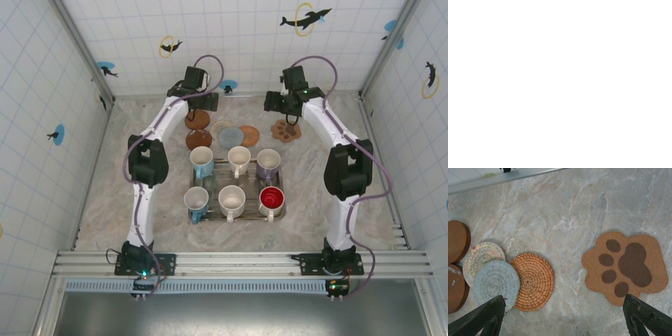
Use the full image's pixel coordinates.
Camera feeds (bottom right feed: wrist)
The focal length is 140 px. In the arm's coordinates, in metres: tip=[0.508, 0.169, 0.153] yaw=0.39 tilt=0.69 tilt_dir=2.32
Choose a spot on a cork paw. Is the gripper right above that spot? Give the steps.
Cork paw: pixel (626, 266)
Spot straight below the gripper: (587, 288)
Offset right in the picture ≈ 0.062 m
Offset up in the picture ≈ 0.035 m
Picture right, in the arm's axes = (cos(yaw), sin(yaw)) = (cos(0.39), sin(0.39)) = (0.925, 0.380)
Picture up, in the arm's axes = (-sin(yaw), cos(yaw)) = (-0.380, 0.925)
Move = offset right × picture right + offset up × picture up = 0.062 × (0.925, 0.380) + 0.035 × (-0.380, 0.925) = (0.044, 0.056) m
Goal = tip + move = (0.508, 0.169) + (0.044, 0.056) = (0.552, 0.225) m
Length of the move = √(0.044² + 0.056²) = 0.071 m
Lined up (within 0.02 m)? 0.071 ≥ 0.02, so no
